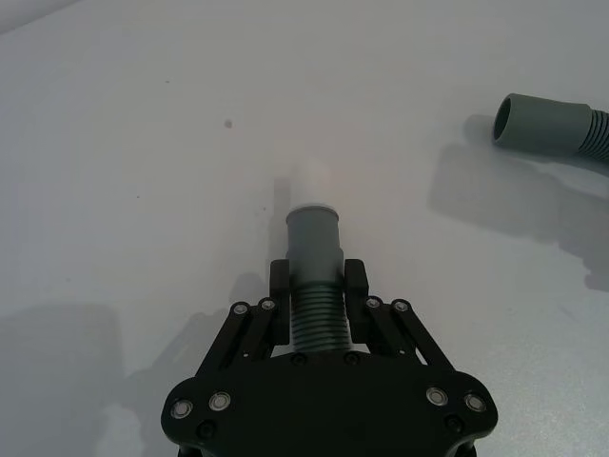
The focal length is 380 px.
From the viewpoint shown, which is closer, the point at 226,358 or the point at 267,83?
the point at 226,358

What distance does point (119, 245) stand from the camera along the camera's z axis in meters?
0.171

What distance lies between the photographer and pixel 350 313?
0.477 ft

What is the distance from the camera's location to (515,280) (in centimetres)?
18.9

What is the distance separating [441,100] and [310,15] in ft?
0.338

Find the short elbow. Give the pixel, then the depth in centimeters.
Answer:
(313, 233), 16.4 centimeters

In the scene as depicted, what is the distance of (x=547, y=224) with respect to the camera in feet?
0.673

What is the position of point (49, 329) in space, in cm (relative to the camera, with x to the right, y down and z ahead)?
(-10.7, 4.4, 15.4)

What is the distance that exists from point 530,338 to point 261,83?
0.642ft

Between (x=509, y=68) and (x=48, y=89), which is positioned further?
(x=509, y=68)

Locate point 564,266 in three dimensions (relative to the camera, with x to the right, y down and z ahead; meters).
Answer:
(0.137, 0.023, 0.196)

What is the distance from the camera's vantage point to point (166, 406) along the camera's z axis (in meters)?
0.094

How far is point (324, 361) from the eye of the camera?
0.349 ft

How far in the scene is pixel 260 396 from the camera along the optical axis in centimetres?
9.5

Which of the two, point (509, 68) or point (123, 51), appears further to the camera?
point (509, 68)

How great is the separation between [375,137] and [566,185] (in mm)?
116

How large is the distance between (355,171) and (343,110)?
0.135 feet

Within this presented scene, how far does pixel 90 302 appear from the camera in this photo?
0.160 m
